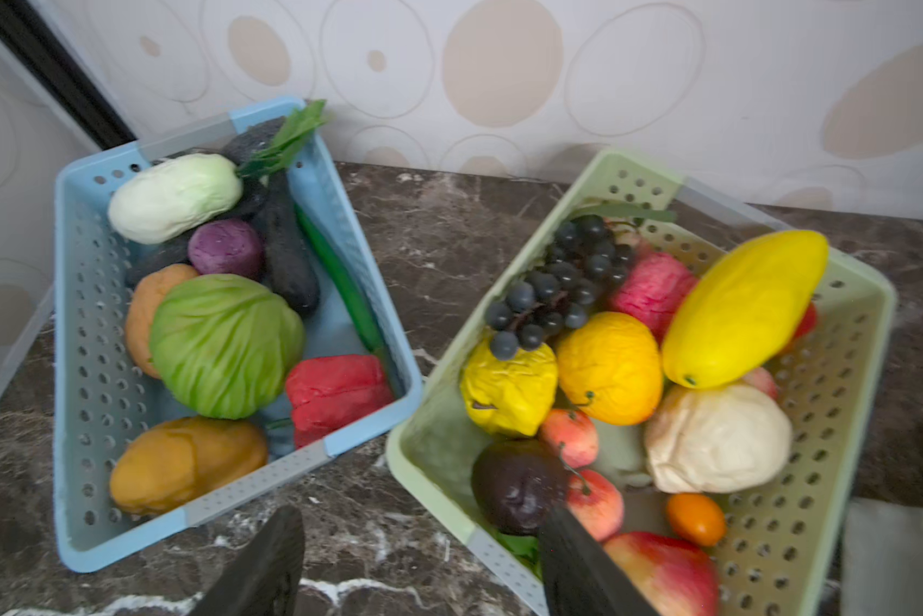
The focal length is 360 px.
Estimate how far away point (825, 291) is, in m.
0.263
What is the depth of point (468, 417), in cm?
28.7
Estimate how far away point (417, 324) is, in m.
0.328
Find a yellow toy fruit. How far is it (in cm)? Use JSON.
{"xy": [610, 376], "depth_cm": 23.4}
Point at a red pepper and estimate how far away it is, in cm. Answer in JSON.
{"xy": [338, 389], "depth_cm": 24.6}
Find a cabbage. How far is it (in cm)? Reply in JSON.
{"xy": [226, 337], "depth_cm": 22.9}
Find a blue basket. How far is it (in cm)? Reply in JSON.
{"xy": [110, 400], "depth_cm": 25.5}
